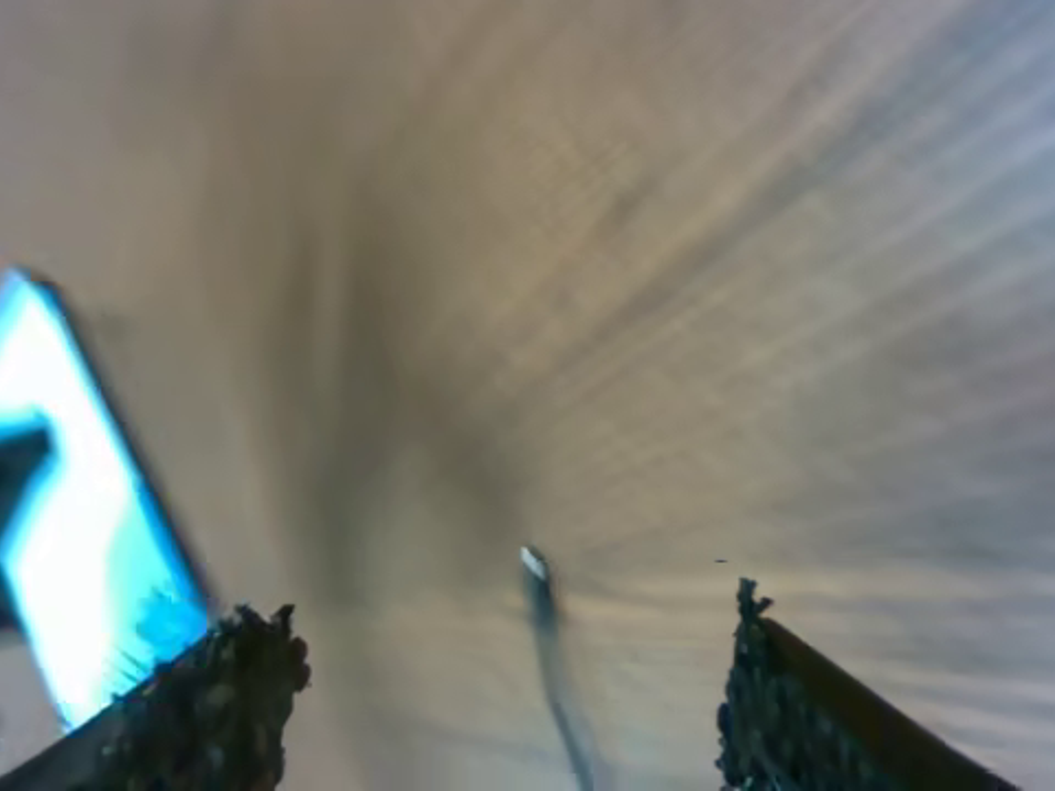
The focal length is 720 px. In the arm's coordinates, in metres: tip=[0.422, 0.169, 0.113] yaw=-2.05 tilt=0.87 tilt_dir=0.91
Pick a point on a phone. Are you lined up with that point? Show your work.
Phone: pixel (110, 594)
Going straight down, the gripper lands at: (912, 443)
Offset right in the image ≈ -0.158 m
Offset up in the image ≈ -0.058 m
Image right, in the arm's axes = (cos(yaw), sin(yaw)) = (cos(-2.05), sin(-2.05)) = (-0.461, -0.887)
Image up, in the arm's axes = (-sin(yaw), cos(yaw)) = (0.887, -0.461)
Move = offset right × image right + offset up × image up = -0.158 × (-0.461, -0.887) + (-0.058) × (0.887, -0.461) = (0.021, 0.167) m
Target = tip + move = (0.422, 0.169) + (0.021, 0.167) = (0.443, 0.336) m
Length of the move = √(0.021² + 0.167²) = 0.168 m
Lined up (within 0.02 m)? 0.168 ≥ 0.02, so no
